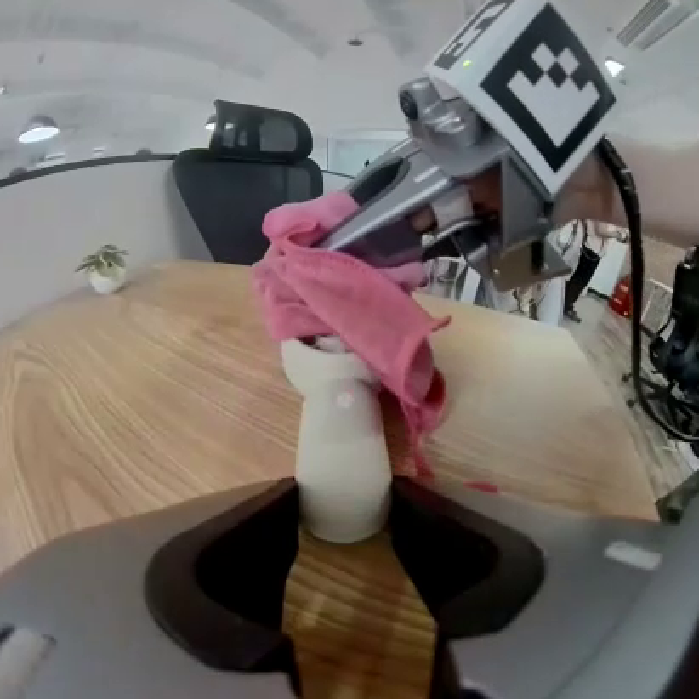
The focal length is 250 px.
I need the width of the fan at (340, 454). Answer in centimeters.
Around 3.7 cm
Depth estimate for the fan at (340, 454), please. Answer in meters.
Around 0.101 m
